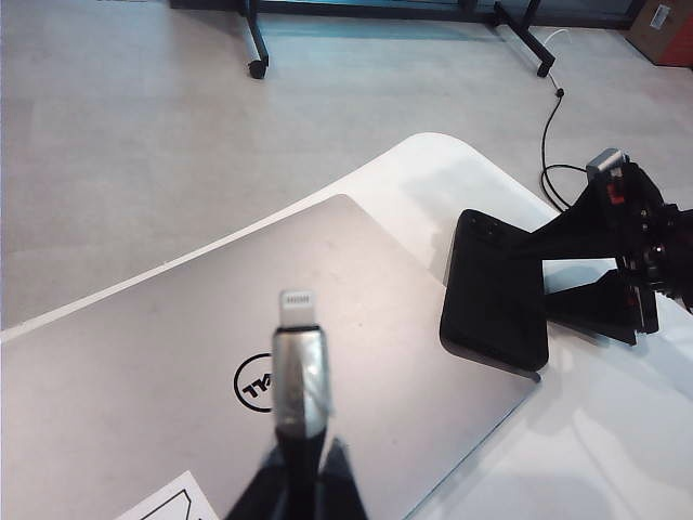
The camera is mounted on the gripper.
The depth of the phone at (x=493, y=293) is 15.4 in.
Measured from the camera, the spot at pixel (x=602, y=120) is 81.6 in away.
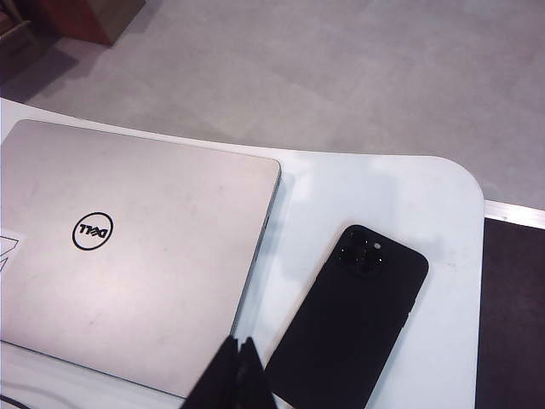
The depth of the closed silver Dell laptop at (x=129, y=247) is 14.4 in.
Measured from the camera, the spot at pixel (x=46, y=95) is 59.3 in away.
